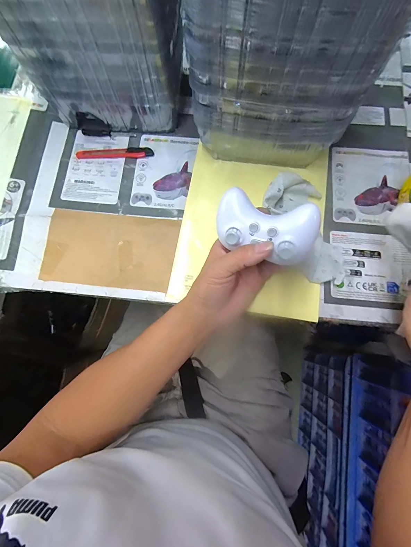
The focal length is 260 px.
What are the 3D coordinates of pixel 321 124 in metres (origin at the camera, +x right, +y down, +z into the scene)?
(0.141, -0.180, 0.310)

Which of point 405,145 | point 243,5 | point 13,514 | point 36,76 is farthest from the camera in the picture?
point 405,145

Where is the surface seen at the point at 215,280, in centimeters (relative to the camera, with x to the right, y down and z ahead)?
(1.1, 0.8, 28.7)

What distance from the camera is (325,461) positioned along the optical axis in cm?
75.0

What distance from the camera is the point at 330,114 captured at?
0.298m

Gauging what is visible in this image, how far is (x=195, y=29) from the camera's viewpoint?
239 millimetres

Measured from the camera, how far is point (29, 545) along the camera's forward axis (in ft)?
0.530

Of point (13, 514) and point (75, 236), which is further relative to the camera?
point (75, 236)

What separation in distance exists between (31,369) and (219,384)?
651 millimetres

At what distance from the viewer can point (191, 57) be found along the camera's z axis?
10.51 inches

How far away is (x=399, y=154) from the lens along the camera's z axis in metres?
0.406

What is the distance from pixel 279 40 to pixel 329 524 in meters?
1.030

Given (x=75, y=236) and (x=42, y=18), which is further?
(x=75, y=236)

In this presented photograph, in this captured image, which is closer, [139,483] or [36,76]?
[139,483]

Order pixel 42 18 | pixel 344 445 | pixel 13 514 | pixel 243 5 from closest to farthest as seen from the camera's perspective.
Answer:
pixel 13 514 < pixel 243 5 < pixel 42 18 < pixel 344 445

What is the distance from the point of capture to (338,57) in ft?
0.779

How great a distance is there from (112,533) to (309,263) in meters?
0.332

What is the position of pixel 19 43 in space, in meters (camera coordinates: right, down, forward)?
(-0.217, -0.268, 0.299)

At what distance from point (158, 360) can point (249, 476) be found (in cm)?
17.2

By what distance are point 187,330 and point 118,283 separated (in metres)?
0.129

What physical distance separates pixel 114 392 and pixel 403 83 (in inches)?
25.73

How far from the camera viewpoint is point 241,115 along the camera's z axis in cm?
31.5

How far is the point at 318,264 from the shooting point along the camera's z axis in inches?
13.93
